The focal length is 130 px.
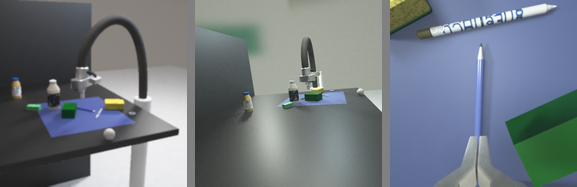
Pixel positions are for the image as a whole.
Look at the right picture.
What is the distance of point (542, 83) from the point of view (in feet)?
0.462

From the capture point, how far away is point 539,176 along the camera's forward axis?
122 mm

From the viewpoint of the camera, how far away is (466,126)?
0.502 ft

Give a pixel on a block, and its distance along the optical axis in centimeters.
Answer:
[564, 135], 11.1 centimeters

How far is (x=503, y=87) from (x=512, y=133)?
0.158 feet

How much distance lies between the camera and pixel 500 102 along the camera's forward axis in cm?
14.6

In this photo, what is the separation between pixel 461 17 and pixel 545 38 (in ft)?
0.278

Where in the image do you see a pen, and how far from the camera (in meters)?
[479, 93], 0.134 meters

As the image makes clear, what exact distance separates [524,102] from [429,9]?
12.8 cm

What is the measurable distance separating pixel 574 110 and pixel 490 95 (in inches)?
3.19

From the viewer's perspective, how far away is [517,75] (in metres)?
0.138

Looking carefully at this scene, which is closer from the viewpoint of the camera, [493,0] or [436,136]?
[493,0]

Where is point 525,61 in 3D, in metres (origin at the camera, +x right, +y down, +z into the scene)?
(0.043, -0.033, 0.134)

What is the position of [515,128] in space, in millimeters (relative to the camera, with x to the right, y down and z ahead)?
(33, 35, 131)

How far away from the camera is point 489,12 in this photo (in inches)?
4.78

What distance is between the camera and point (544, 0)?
0.391 feet

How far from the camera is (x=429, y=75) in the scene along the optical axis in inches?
5.36
